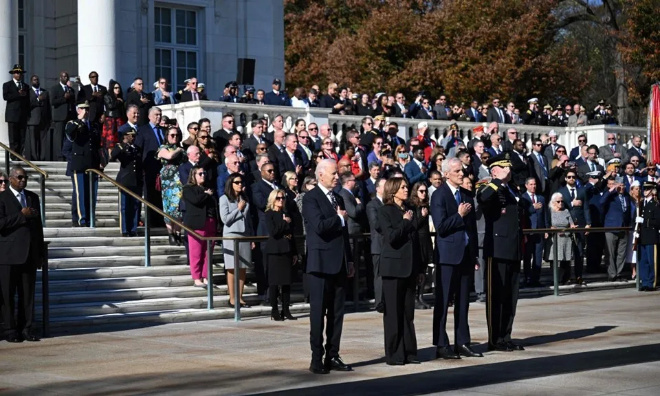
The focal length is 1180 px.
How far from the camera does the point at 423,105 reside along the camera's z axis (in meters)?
30.4

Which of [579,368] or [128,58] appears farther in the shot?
[128,58]

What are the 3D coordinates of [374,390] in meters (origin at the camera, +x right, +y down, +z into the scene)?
(0.40, 1.73, 10.61)

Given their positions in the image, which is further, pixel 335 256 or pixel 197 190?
pixel 197 190

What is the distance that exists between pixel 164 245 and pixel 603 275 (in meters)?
8.97

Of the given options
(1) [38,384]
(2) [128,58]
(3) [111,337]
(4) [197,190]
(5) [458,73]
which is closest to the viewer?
(1) [38,384]

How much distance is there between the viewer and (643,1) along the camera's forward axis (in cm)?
4381

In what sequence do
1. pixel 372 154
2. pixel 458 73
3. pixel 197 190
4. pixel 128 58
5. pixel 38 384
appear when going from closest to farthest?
pixel 38 384 → pixel 197 190 → pixel 372 154 → pixel 128 58 → pixel 458 73

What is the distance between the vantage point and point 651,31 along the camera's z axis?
44500 millimetres

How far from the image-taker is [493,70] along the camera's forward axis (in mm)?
45406

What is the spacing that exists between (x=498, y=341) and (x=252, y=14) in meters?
23.1

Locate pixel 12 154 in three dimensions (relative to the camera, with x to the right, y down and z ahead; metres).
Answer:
(-5.84, -0.80, 21.81)

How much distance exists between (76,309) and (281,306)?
3.20 metres

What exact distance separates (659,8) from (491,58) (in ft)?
21.4

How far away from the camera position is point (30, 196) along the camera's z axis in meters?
15.0

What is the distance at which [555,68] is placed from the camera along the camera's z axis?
155 ft

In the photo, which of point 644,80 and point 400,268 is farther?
point 644,80

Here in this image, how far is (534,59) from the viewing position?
46.7 metres

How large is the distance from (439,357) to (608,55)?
46.5 metres

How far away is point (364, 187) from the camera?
19875mm

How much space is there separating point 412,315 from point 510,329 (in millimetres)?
1512

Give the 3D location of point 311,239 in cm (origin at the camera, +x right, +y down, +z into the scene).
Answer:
(-19, 43, 1216)

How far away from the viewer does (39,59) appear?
31531mm
